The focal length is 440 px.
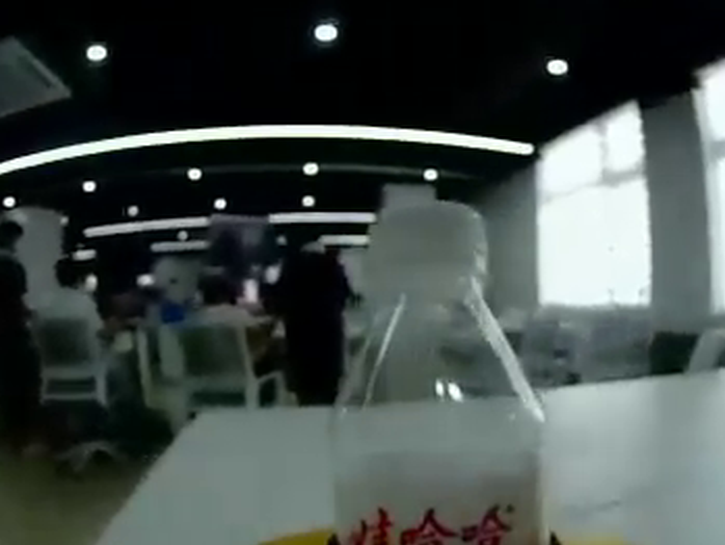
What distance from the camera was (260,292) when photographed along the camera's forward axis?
10.935 feet

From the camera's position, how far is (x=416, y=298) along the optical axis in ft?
0.320

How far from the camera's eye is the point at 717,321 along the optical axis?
7.147ft

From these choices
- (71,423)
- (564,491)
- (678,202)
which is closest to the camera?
(564,491)

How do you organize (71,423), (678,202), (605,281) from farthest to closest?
(605,281)
(678,202)
(71,423)

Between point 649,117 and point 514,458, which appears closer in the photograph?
point 514,458

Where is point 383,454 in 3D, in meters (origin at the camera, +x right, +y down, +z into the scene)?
(0.003, 0.036, 0.082)

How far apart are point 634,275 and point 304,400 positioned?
272.0 centimetres

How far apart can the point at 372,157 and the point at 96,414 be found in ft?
13.666

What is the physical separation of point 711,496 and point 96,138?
4.884 m

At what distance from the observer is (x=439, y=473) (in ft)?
0.257

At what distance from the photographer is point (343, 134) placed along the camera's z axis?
13.246 ft

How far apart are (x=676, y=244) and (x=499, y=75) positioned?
2.047 m

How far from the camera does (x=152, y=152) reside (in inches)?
183.58

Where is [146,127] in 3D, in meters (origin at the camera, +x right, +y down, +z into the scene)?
(-2.151, -1.468, 3.825)

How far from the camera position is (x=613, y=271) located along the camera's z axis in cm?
334.8

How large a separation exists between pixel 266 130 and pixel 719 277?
3821 mm

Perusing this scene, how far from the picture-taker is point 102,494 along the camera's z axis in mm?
2001

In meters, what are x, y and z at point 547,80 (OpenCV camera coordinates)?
(1.557, -1.800, 3.477)

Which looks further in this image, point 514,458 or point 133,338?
point 133,338

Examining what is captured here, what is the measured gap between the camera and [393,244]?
10.1 cm

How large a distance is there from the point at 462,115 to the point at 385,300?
4.610 metres

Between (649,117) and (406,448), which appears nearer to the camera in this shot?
(406,448)
